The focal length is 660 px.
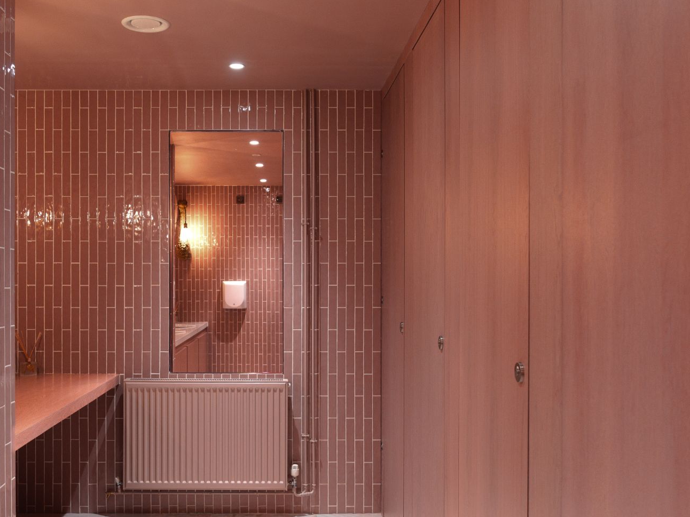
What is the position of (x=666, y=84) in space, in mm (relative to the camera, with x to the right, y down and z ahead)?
(462, -252, 1020)

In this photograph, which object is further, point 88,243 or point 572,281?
point 88,243

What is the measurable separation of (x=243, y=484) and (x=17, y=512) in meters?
1.37

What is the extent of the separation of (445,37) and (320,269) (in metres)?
1.74

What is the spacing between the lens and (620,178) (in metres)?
1.16

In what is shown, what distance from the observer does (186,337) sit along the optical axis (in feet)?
12.1

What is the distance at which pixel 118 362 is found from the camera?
3663mm

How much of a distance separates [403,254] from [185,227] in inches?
50.8

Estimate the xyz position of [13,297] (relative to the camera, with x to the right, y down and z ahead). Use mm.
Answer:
(-1084, 129, 2044)

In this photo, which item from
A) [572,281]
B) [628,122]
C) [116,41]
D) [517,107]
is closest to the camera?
[628,122]

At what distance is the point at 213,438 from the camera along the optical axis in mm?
3686

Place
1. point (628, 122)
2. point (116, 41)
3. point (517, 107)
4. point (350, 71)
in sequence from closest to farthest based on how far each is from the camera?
1. point (628, 122)
2. point (517, 107)
3. point (116, 41)
4. point (350, 71)

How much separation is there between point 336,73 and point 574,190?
7.76 ft

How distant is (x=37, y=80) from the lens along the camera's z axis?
11.4 feet

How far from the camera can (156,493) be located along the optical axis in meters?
3.70

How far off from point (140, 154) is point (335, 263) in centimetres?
130

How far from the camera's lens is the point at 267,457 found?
12.2ft

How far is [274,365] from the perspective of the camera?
3780 mm

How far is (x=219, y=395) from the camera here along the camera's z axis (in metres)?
3.70

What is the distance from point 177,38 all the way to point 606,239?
228cm

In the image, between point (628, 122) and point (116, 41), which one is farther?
point (116, 41)

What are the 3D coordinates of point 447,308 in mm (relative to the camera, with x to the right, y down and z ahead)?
(347, 175, 2320)

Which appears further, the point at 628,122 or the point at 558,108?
the point at 558,108
